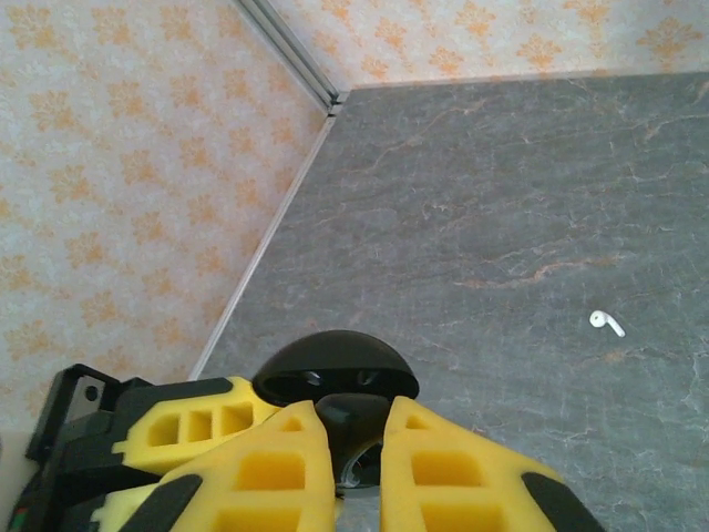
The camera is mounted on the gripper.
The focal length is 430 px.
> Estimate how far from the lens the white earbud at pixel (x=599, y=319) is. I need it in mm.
Roughly 423 mm.
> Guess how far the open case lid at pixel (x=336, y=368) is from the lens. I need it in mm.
Maybe 115 mm.
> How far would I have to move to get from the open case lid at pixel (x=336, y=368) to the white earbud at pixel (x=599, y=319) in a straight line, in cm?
The distance is about 39 cm.
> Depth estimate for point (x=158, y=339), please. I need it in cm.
It's 74 cm away.
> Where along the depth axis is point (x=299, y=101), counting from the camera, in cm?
85 cm, roughly.
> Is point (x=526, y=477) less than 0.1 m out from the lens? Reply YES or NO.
YES
